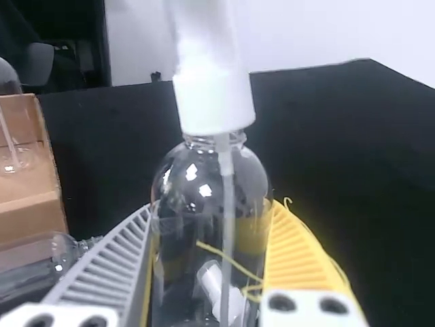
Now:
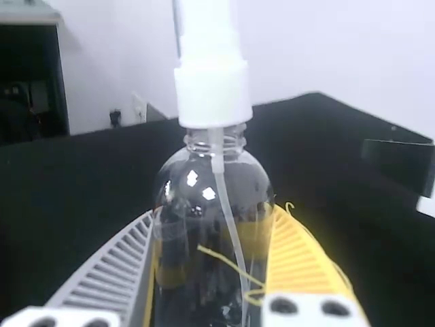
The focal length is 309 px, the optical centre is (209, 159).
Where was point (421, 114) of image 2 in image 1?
out of view
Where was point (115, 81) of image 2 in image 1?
[158, 43]
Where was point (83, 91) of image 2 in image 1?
[126, 51]
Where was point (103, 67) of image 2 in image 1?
[147, 28]
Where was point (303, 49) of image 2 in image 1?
[358, 12]
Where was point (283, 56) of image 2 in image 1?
[336, 19]
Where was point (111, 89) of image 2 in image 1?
[153, 51]
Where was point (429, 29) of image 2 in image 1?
out of view
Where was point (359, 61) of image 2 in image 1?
[417, 28]
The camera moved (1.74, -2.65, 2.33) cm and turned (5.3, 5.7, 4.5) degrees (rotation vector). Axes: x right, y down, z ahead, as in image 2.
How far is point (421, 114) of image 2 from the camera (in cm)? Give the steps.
Same point in image 1: out of view, so can't triangulate
Depth by eye ≈ 60.8 cm
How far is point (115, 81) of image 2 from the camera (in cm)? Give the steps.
Same point in image 1: (158, 43)
Lens distortion: small
Without the rotation = (158, 43) rotated by (-5.3, -5.7, -4.5) degrees = (120, 78)
Disparity in x = 120 − 115 = 5 px, too small to triangulate
Depth by eye ≈ 182.1 cm
